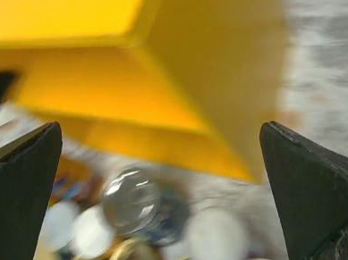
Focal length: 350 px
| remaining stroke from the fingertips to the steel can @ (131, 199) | 0.09 m. |
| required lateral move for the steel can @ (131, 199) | Left. |
